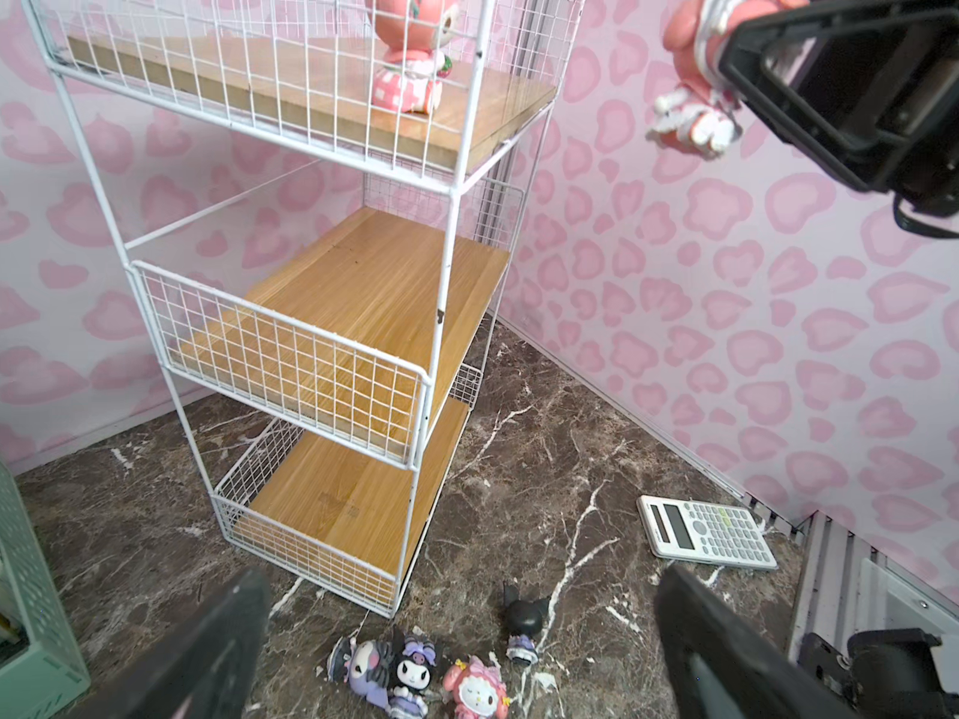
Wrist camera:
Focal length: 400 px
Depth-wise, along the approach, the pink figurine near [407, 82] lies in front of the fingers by 146 mm.
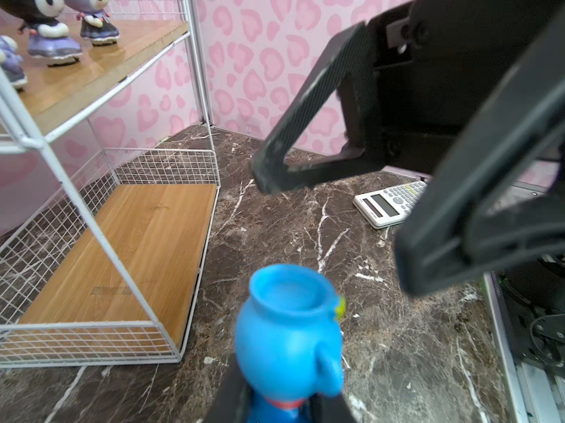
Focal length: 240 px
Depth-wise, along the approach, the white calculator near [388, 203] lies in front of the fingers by 339 mm.
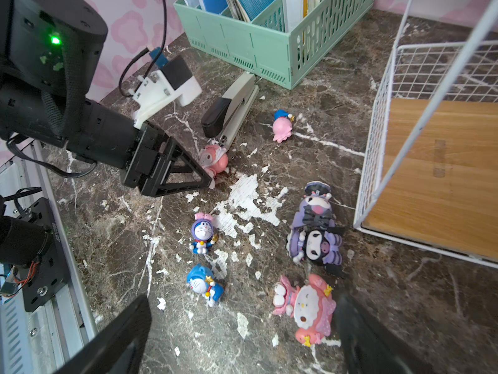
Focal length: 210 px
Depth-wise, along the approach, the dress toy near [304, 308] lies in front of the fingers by 69 mm.
